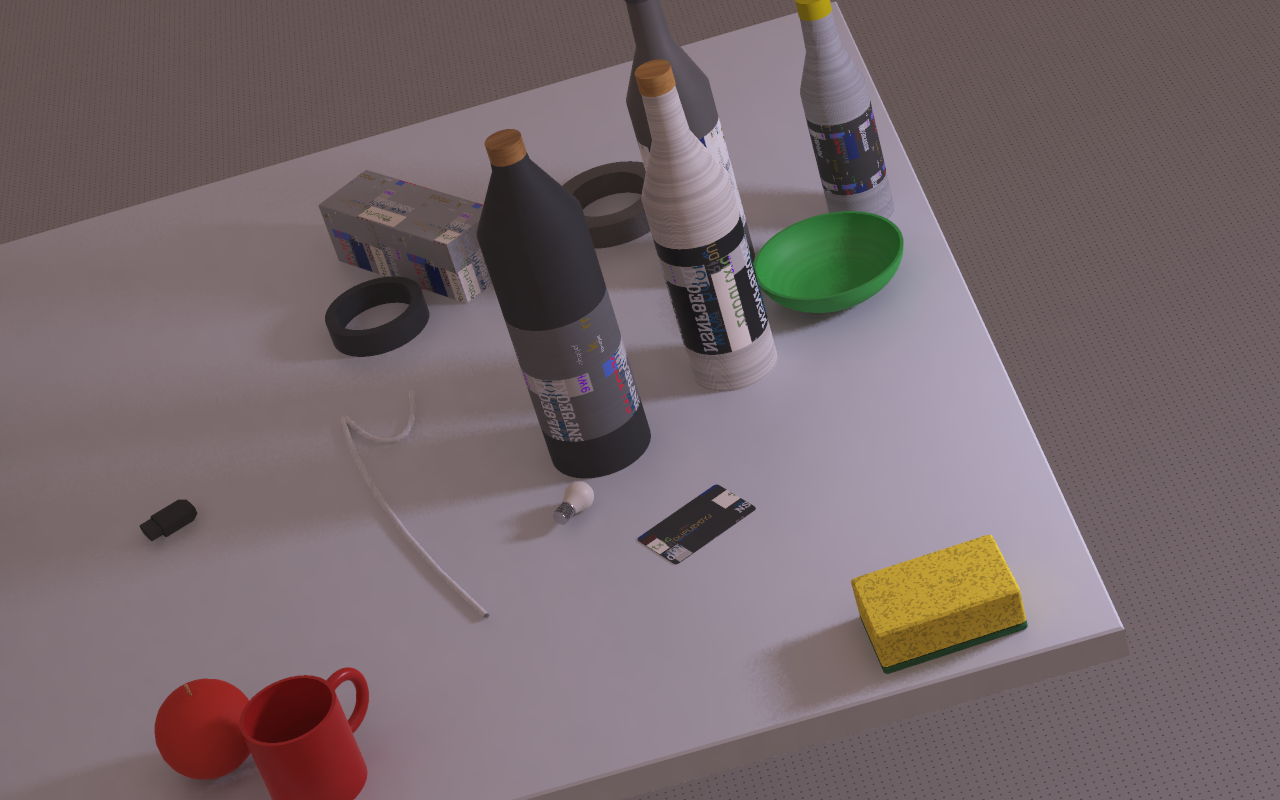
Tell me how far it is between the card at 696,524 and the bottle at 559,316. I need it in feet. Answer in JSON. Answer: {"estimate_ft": 0.7}
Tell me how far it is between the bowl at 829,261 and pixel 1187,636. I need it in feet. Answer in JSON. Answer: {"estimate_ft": 3.3}
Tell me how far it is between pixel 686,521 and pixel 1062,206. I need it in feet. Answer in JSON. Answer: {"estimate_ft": 6.5}
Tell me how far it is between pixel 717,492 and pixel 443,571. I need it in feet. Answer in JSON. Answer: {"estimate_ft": 0.8}
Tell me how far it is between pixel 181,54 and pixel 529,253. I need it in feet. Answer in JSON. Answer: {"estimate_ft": 10.6}
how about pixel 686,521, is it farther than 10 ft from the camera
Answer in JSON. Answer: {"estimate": false}
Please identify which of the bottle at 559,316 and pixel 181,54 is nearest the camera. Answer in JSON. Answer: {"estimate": "bottle at 559,316"}
